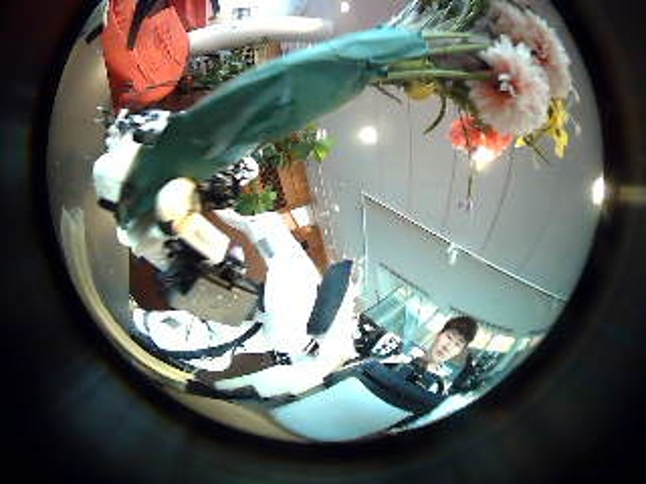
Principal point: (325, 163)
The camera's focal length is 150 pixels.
Q1. Find the depth of the surface at 245,39.
A1. 6.7 ft

